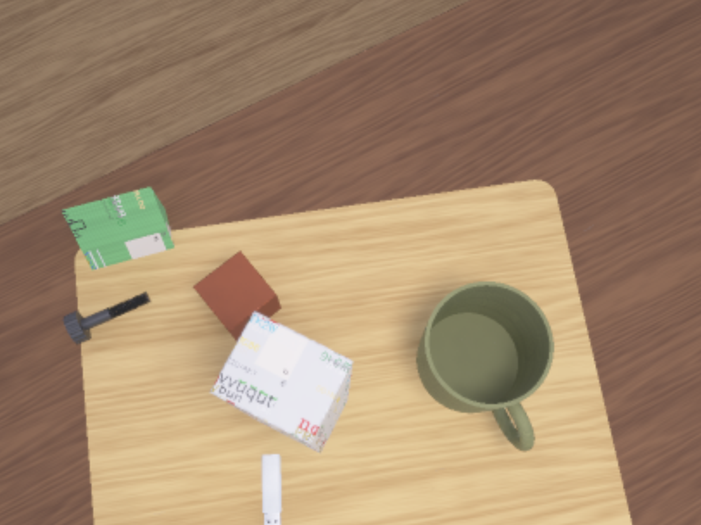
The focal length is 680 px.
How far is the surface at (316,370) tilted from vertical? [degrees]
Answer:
90
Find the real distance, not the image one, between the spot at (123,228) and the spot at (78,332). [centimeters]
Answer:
9
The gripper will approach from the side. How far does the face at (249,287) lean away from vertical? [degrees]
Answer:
90
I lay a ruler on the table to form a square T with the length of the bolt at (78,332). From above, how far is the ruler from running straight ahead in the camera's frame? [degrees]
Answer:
25
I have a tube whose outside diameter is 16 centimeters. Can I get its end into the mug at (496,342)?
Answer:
no
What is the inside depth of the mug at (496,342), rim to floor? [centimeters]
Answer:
7
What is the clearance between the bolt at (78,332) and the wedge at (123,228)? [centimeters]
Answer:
3
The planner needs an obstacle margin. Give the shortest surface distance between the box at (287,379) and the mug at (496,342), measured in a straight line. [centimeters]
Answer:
6
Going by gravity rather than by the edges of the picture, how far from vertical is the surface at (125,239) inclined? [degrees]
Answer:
38
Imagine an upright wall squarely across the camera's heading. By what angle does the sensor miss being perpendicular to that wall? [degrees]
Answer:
17
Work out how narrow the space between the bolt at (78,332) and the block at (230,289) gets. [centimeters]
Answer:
4
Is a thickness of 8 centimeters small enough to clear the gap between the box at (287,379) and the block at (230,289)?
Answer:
no
